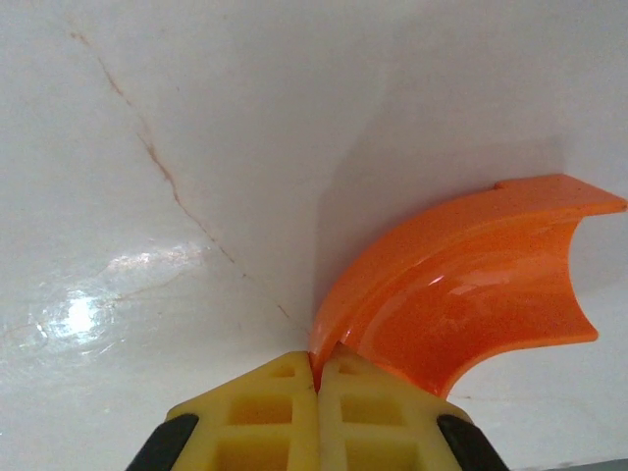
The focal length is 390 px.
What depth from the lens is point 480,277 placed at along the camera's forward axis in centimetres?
9.1

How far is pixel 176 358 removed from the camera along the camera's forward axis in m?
0.10

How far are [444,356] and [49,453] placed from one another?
0.12 metres

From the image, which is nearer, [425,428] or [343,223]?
[425,428]

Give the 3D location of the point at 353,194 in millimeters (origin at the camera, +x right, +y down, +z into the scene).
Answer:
(9, -9, 85)

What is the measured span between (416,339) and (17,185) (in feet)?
0.32

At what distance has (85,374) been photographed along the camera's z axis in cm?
10.5

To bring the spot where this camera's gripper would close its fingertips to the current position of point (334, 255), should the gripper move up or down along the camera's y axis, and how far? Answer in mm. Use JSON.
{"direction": "up", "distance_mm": 29}

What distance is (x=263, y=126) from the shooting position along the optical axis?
7.9 cm

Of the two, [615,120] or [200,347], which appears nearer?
[615,120]

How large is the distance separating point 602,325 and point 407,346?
53 millimetres

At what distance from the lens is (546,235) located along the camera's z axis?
86 mm

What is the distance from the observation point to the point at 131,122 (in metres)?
0.08

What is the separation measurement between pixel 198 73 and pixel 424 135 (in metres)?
0.05

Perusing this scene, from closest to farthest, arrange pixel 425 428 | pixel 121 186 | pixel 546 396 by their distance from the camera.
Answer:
pixel 425 428
pixel 121 186
pixel 546 396

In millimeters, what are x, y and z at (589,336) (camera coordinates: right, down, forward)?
(67, 24, 92)

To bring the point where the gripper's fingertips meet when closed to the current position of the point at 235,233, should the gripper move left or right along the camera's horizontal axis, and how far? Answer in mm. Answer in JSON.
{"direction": "left", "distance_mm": 19}

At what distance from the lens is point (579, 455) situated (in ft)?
0.40

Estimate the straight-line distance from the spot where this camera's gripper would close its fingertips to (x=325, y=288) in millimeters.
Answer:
21

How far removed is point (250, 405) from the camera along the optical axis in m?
0.07

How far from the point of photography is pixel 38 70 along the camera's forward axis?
0.242ft

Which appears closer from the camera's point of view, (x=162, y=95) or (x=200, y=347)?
(x=162, y=95)

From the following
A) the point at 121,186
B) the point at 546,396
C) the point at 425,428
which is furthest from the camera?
the point at 546,396

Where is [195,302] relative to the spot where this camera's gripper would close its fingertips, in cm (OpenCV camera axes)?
(-3.0, -1.7, 0.2)

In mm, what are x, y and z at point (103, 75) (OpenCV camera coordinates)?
(-41, -31, 74)

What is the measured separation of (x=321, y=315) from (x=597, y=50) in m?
0.08
